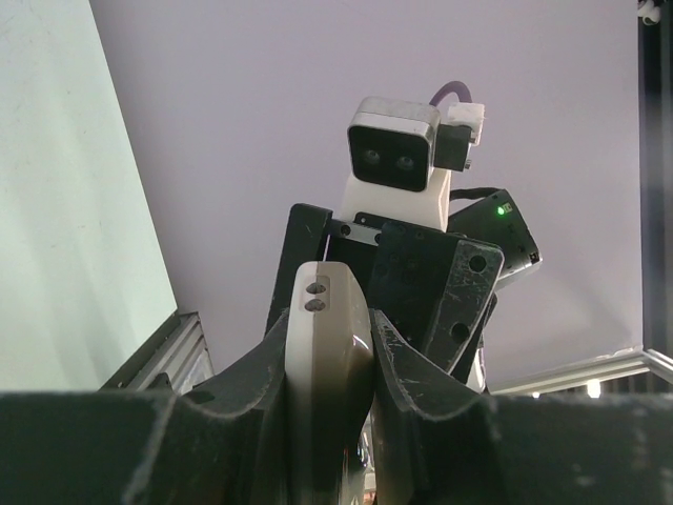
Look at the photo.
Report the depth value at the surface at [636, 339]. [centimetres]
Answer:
Approximately 86.1 centimetres.
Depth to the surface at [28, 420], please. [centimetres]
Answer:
About 3.3 centimetres.
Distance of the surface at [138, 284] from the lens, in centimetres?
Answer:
The camera is 59.2 centimetres from the surface at [138, 284].
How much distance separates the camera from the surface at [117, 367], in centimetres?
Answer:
Depth: 49.8 centimetres.
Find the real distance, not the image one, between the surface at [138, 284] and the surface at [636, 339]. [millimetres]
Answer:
969 millimetres or so.
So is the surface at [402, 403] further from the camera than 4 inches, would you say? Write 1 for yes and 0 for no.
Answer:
0
